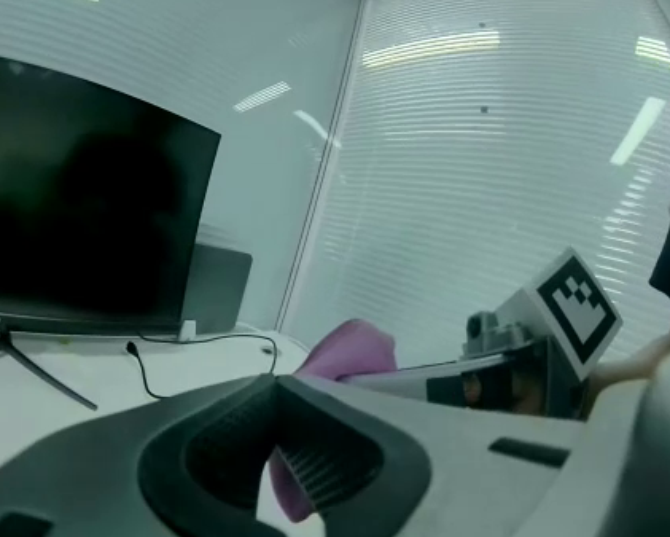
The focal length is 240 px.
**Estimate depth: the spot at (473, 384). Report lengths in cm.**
12.4

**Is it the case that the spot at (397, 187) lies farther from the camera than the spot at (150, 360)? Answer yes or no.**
yes

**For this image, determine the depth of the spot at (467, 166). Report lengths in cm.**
61.8

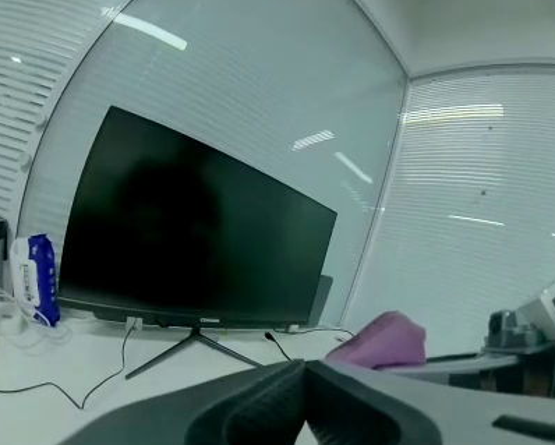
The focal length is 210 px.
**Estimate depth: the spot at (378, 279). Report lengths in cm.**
92.2

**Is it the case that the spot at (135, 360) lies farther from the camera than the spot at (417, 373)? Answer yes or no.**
yes

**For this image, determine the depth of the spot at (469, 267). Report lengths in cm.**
63.4

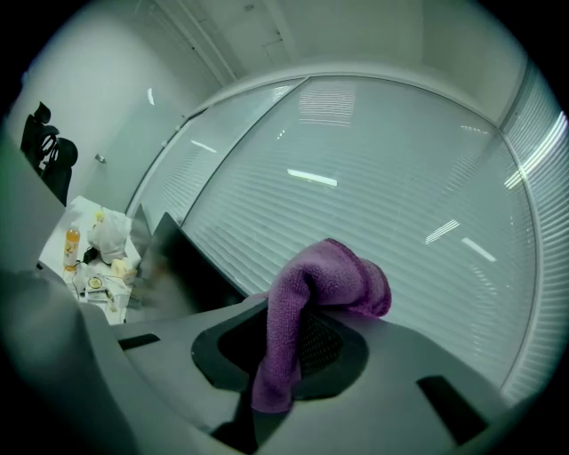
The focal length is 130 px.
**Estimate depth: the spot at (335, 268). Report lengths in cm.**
7.5

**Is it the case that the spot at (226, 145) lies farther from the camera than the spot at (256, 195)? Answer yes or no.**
yes

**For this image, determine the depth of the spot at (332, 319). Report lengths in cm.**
6.5

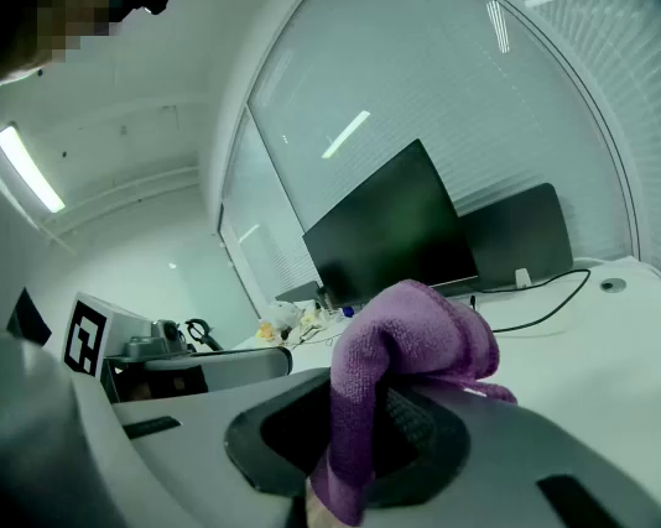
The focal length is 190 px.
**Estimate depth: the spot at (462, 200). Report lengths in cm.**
46.3

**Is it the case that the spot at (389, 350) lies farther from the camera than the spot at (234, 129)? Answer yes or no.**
no

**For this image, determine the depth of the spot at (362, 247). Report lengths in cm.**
59.0

